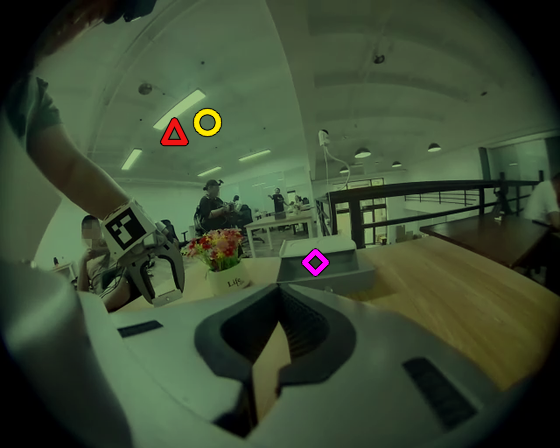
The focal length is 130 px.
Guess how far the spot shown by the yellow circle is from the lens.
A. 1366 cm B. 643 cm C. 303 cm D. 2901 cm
C
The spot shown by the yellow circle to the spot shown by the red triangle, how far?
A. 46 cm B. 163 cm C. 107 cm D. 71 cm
C
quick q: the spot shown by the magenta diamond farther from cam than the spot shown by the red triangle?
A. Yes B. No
B
